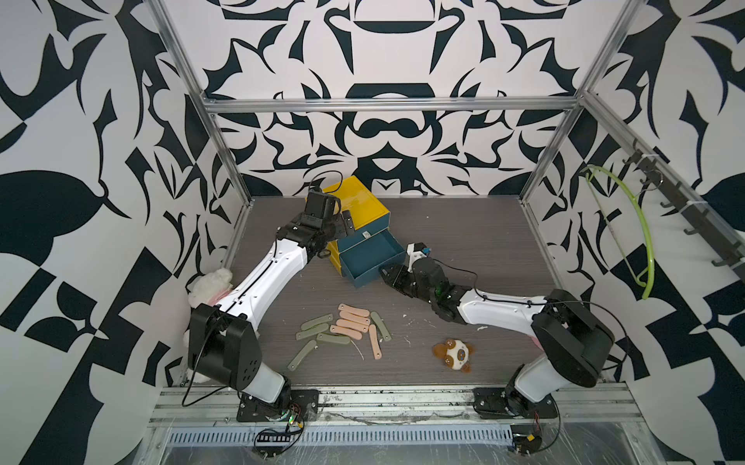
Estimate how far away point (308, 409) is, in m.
0.743
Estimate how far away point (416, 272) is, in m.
0.675
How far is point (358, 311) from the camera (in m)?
0.905
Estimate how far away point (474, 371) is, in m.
0.818
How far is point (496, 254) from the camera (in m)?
1.069
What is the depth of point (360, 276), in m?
0.834
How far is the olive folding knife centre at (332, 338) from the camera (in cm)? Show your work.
Edges: (316, 335), (349, 341)
Real span ≈ 10.0 cm
Span in the image = √((349 − 316)² + (341 − 335)²) = 34 px
Focal length ≈ 290 px
Distance = focal length × real span / span in the image = 290 × 10.0 / 34 = 85.3 cm
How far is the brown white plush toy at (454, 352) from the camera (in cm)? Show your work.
Edges: (449, 366), (459, 339)
Real span ≈ 7.6 cm
Span in the image = √((459 − 449)² + (366 − 339)²) = 29 px
Distance = focal length × real span / span in the image = 290 × 7.6 / 29 = 76.0 cm
